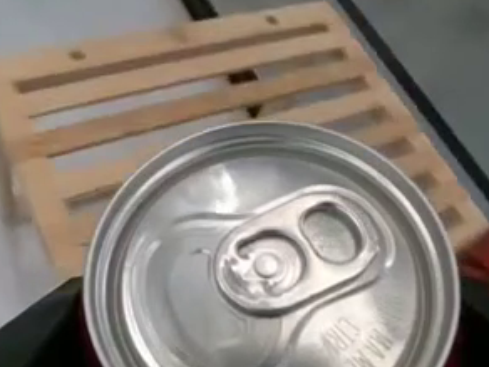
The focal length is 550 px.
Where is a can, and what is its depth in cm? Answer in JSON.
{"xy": [270, 285], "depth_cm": 8.5}
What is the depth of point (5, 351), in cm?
7.5
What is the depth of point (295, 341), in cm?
8.1
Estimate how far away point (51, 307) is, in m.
0.091
